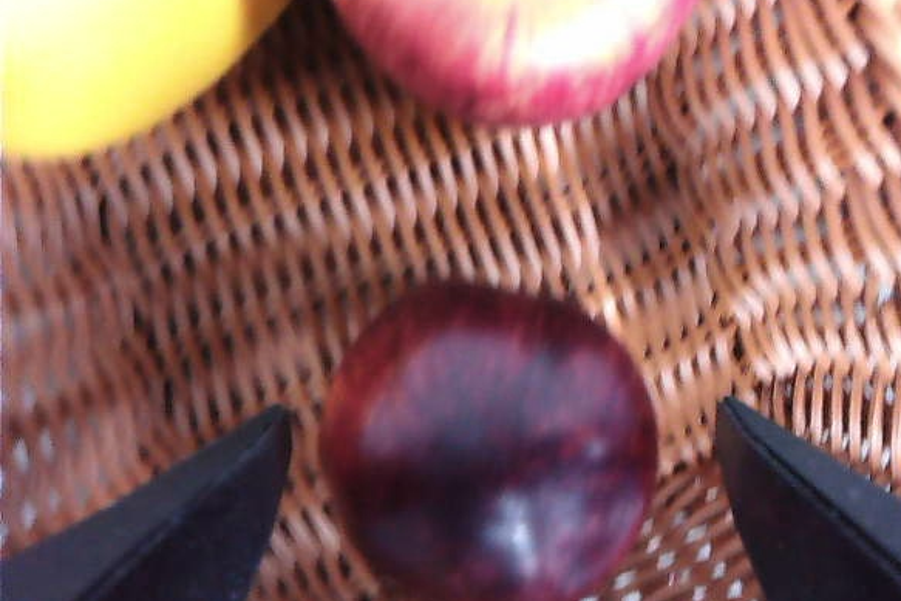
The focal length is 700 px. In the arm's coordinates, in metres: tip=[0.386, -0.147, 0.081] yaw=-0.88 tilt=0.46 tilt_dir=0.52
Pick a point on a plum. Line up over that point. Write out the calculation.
Plum: pixel (492, 450)
Going straight down, the gripper lands at: (511, 421)
Gap right in the picture ~ -0.004 m
Gap up in the picture ~ -0.002 m
Picture right, in the arm's axes = (cos(yaw), sin(yaw)) = (cos(-0.88), sin(-0.88)) = (0.637, -0.771)
Picture up, in the arm's axes = (-sin(yaw), cos(yaw)) = (0.771, 0.637)
Move = gap right * picture right + gap up * picture up = -0.004 * (0.637, -0.771) + (-0.002) * (0.771, 0.637) = (-0.004, 0.002) m
Goal = tip + move = (0.386, -0.147) + (-0.004, 0.002) = (0.382, -0.145) m
Length of the move = sqrt((-0.004)**2 + 0.002**2) = 0.004 m
Lined up already (within 0.02 m)? 0.004 < 0.02, so yes
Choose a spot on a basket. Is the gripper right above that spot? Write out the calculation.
Basket: pixel (804, 237)
Going straight down, the gripper lands at: (511, 421)
Gap right in the picture ~ 0.064 m
Gap up in the picture ~ 0.035 m
Picture right, in the arm's axes = (cos(yaw), sin(yaw)) = (cos(-0.88), sin(-0.88)) = (0.637, -0.771)
Picture up, in the arm's axes = (-sin(yaw), cos(yaw)) = (0.771, 0.637)
Move = gap right * picture right + gap up * picture up = 0.064 * (0.637, -0.771) + 0.035 * (0.771, 0.637) = (0.068, -0.027) m
Goal = tip + move = (0.386, -0.147) + (0.068, -0.027) = (0.454, -0.174) m
Length of the move = sqrt(0.068**2 + (-0.027)**2) = 0.073 m
Lined up (within 0.02 m)? 0.073 >= 0.02, so no
